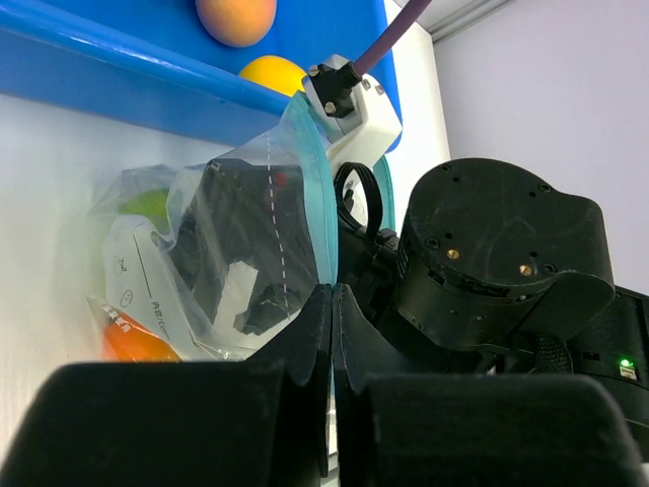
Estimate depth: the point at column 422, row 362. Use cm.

18 cm.

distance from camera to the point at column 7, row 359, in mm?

236 mm.

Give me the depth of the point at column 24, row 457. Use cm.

3 cm.

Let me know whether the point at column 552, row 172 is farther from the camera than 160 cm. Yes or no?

No.

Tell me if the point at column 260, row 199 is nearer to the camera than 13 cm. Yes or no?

No.

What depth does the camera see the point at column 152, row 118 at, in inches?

12 in.

